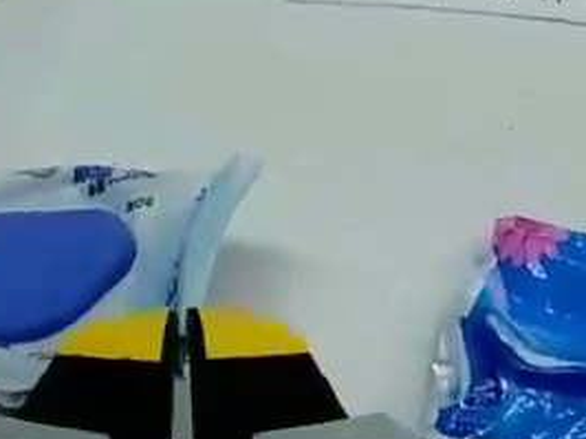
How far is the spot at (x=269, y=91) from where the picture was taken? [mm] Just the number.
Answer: 290
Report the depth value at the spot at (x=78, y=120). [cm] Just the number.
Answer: 31.2
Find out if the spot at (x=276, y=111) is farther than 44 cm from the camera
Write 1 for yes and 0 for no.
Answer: 0
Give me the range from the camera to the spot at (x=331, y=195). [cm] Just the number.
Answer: 24.3
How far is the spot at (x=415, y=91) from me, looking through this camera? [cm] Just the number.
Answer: 26.9
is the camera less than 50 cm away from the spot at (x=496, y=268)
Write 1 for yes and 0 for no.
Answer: 1
